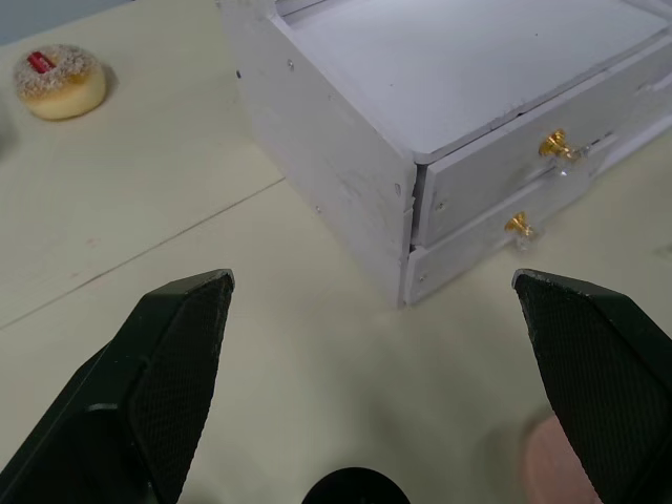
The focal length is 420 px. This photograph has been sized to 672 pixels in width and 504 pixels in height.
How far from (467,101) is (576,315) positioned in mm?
123

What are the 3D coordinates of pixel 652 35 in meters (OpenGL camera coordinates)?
(0.152, 0.102, -0.193)

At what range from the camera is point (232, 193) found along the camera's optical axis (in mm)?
321

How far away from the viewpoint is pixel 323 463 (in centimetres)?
21.2

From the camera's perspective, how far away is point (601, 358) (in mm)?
69

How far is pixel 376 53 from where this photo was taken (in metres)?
0.20

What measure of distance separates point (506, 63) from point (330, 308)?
0.17 meters

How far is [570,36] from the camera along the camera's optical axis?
0.20 meters

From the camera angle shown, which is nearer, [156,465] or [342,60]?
[156,465]

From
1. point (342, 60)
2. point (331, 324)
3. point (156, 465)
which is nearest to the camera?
point (156, 465)

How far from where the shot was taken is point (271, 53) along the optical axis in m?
0.21

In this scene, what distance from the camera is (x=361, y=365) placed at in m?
0.24

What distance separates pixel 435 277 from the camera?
245 mm

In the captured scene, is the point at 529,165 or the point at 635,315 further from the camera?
the point at 529,165

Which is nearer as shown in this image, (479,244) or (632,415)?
(632,415)

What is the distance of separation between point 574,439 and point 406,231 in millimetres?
118

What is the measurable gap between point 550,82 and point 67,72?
1.278 ft

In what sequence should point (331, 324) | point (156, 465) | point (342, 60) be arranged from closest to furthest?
point (156, 465), point (342, 60), point (331, 324)

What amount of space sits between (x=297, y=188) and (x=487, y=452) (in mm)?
205

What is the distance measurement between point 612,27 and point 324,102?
14.5 centimetres

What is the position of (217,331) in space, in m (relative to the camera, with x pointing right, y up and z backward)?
(-0.025, -0.018, -0.090)

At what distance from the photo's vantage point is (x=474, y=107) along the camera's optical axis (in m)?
0.17

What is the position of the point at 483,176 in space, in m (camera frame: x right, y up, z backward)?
(0.070, 0.034, -0.190)
